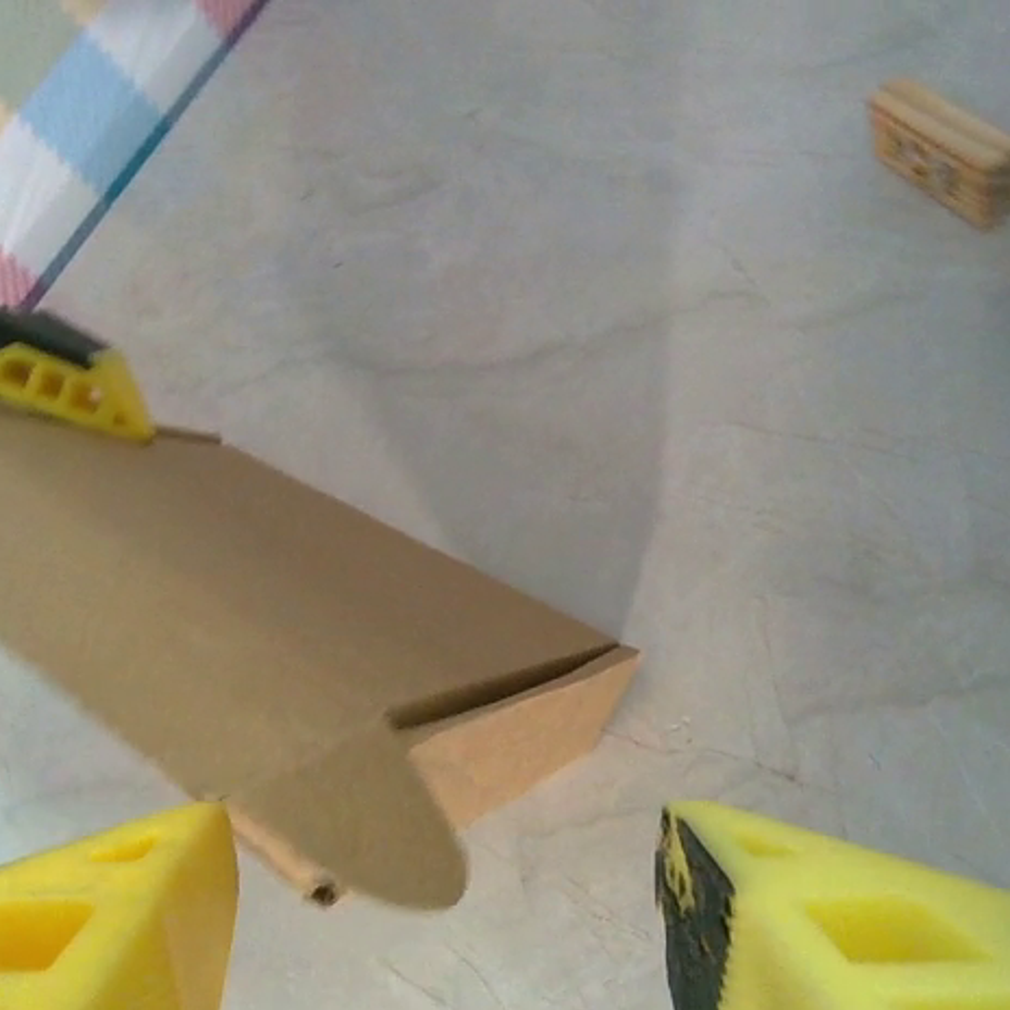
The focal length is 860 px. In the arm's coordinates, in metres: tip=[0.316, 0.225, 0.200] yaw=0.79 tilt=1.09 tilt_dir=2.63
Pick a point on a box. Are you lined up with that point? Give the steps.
Box: pixel (325, 675)
Where the gripper would land, going straight down: (755, 972)
Offset right in the picture ~ -0.052 m
Offset up in the picture ~ 0.048 m
Picture right, in the arm's axes = (cos(yaw), sin(yaw)) = (cos(0.79), sin(0.79)) = (0.704, 0.710)
Picture up, in the arm's axes = (-sin(yaw), cos(yaw)) = (-0.710, 0.704)
Move = offset right * picture right + offset up * picture up = -0.052 * (0.704, 0.710) + 0.048 * (-0.710, 0.704) = (-0.071, -0.003) m
Target = tip + move = (0.316, 0.225) + (-0.071, -0.003) = (0.245, 0.222) m
Length of the move = sqrt((-0.071)**2 + (-0.003)**2) = 0.071 m
Lined up (within 0.02 m)? 0.071 >= 0.02, so no
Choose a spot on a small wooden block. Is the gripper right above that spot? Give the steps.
Small wooden block: pixel (941, 146)
Where the gripper would land, going straight down: (755, 972)
Offset right in the picture ~ 0.117 m
Offset up in the picture ~ 0.238 m
Picture right, in the arm's axes = (cos(yaw), sin(yaw)) = (cos(0.79), sin(0.79)) = (0.704, 0.710)
Picture up, in the arm's axes = (-sin(yaw), cos(yaw)) = (-0.710, 0.704)
Move = offset right * picture right + offset up * picture up = 0.117 * (0.704, 0.710) + 0.238 * (-0.710, 0.704) = (-0.087, 0.251) m
Target = tip + move = (0.316, 0.225) + (-0.087, 0.251) = (0.229, 0.476) m
Length of the move = sqrt((-0.087)**2 + 0.251**2) = 0.266 m
Lined up (within 0.02 m)? 0.266 >= 0.02, so no
